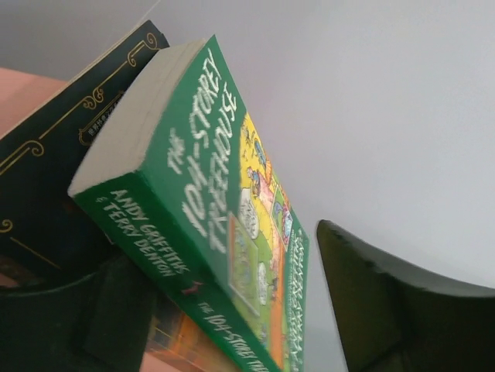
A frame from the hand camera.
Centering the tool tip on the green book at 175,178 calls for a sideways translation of 0.02 metres left.
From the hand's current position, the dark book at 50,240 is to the left.
